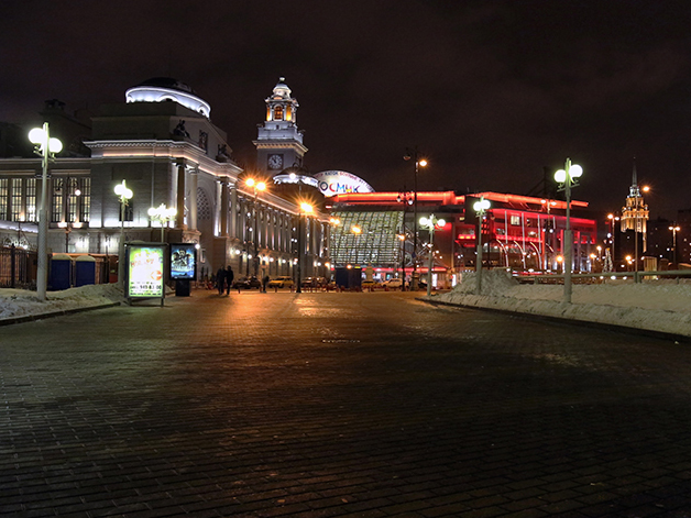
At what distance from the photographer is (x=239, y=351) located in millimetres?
13137

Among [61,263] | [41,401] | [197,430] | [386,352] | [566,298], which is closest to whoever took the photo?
[197,430]

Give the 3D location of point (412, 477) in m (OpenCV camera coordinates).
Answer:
(0.44, 1.45, 4.88)

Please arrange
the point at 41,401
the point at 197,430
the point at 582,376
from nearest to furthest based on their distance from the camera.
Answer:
the point at 197,430 < the point at 41,401 < the point at 582,376

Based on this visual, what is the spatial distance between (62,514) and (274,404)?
11.8ft

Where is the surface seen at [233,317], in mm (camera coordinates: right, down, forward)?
(-3592, 1878, 23750)

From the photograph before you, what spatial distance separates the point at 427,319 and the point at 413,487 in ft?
62.6

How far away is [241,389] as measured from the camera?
8.66 metres

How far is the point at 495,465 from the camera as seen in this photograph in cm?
518

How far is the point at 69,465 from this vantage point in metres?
5.20

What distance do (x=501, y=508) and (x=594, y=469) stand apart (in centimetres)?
117

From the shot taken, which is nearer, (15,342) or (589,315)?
(15,342)

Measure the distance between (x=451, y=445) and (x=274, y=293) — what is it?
54.1m

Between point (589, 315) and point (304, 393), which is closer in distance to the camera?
point (304, 393)

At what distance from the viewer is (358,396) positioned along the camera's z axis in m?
8.16

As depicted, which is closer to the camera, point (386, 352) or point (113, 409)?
point (113, 409)

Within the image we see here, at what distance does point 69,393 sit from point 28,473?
3.44m

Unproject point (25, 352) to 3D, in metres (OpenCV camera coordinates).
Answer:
(-5.45, 1.59, 12.67)

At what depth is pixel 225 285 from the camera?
47.8 meters

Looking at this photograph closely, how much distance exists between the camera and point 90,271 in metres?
43.3

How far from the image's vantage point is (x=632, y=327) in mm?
17889

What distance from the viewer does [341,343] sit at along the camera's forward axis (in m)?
14.8

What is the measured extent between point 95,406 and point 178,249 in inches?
1313
